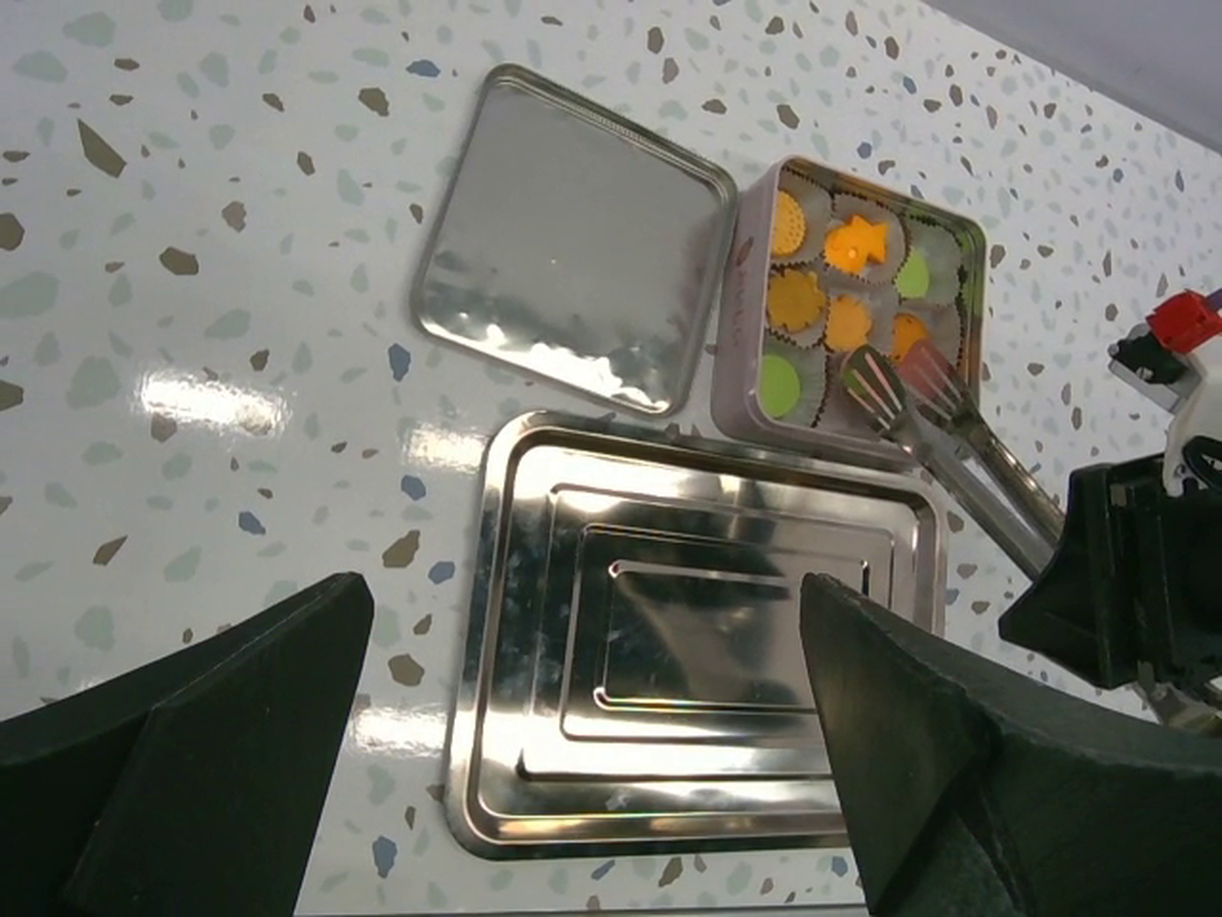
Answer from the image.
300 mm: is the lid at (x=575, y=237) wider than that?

No

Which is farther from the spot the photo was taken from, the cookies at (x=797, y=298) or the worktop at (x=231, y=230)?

The cookies

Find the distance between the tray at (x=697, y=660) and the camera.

Roughly 480 mm

